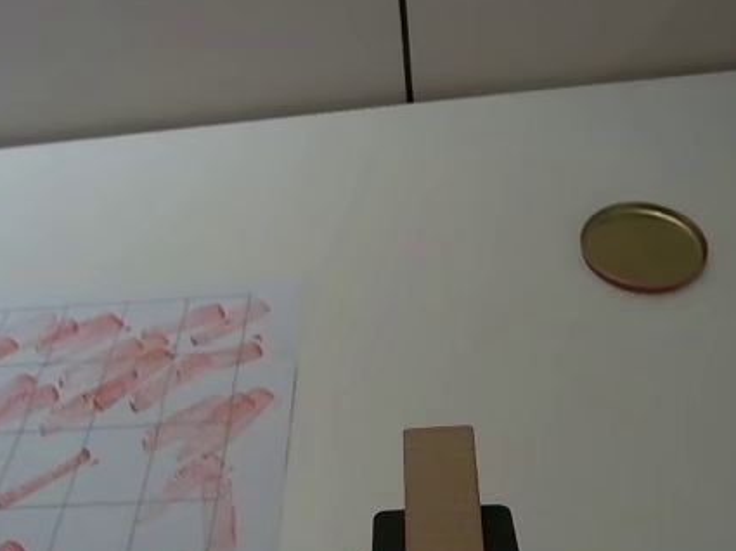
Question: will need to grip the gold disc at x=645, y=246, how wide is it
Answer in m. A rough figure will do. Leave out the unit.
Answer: 0.07

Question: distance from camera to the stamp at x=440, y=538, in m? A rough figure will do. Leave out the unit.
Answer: 0.16

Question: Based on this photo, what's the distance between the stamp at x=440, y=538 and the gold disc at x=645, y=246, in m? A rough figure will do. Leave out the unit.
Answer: 0.26

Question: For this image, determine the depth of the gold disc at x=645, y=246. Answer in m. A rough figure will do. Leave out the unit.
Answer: 0.37

